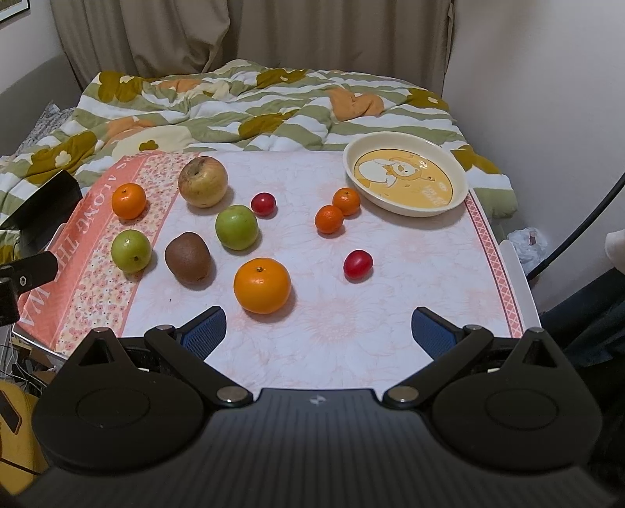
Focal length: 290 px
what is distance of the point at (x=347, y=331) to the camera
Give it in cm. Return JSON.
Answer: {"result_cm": 29.2}
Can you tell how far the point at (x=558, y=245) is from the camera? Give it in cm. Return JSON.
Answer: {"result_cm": 62.6}
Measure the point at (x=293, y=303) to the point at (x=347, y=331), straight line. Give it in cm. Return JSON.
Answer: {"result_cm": 6.5}
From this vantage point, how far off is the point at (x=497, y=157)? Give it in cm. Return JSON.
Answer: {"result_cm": 91.0}
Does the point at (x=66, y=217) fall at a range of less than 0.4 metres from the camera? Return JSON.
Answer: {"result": false}
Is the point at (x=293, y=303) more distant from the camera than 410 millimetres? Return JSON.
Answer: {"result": false}
